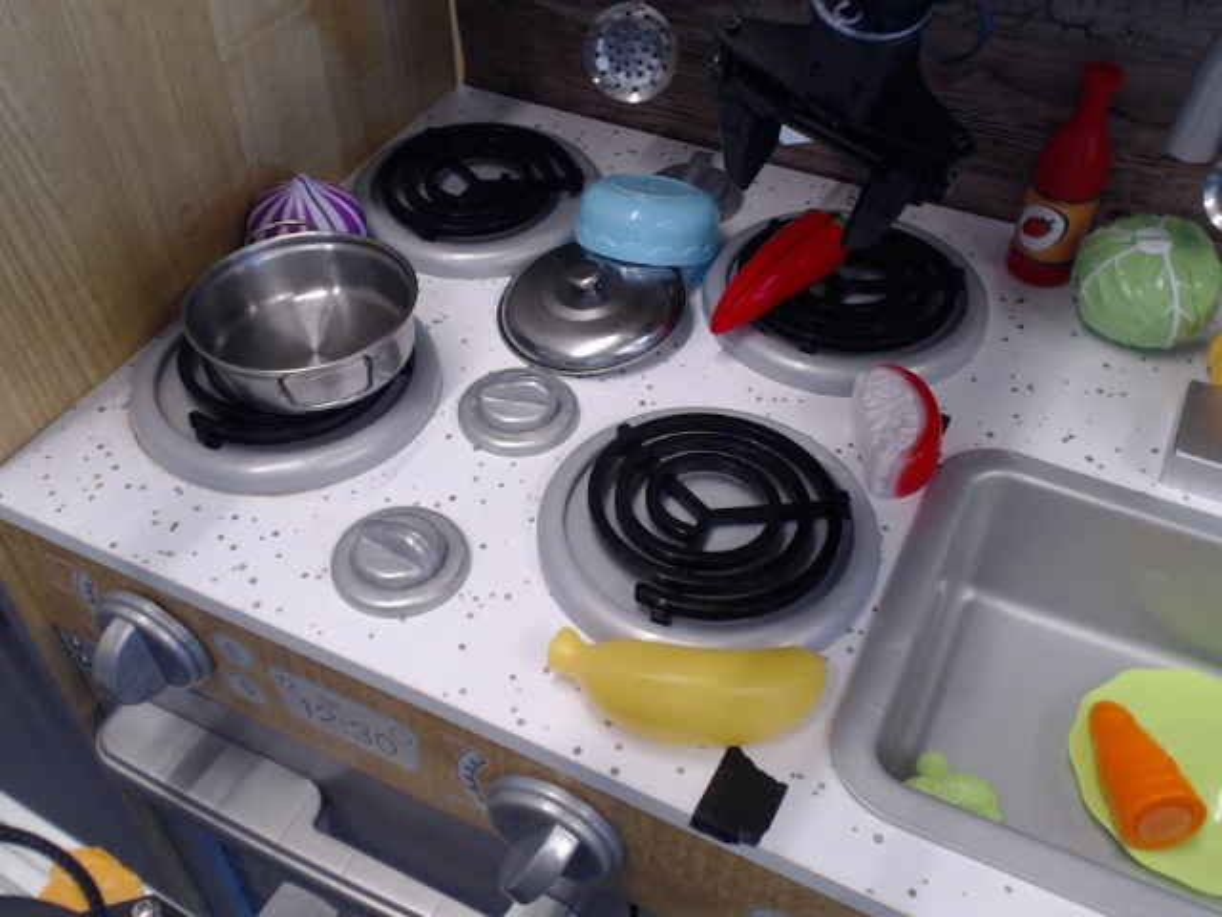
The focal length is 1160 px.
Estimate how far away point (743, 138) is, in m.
0.443
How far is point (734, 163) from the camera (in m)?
0.461
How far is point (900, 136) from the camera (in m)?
0.402
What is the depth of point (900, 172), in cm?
41.4
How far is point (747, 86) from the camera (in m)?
0.427
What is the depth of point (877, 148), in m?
0.422
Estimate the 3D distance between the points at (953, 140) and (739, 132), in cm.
8.1
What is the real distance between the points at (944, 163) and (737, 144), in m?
0.081
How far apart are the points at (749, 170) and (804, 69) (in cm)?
7.2
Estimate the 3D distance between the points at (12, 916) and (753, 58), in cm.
34.3
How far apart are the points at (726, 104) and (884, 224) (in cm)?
7.5
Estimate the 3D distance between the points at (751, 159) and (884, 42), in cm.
10.1
